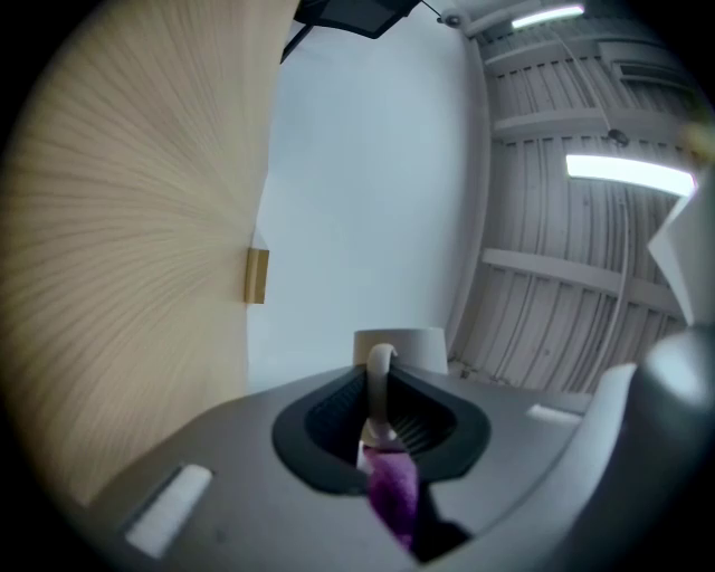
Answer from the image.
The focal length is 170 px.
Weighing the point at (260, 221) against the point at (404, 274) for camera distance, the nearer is the point at (260, 221).
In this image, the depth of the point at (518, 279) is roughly 1.359 m.
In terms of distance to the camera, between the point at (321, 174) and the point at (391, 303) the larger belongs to the point at (391, 303).
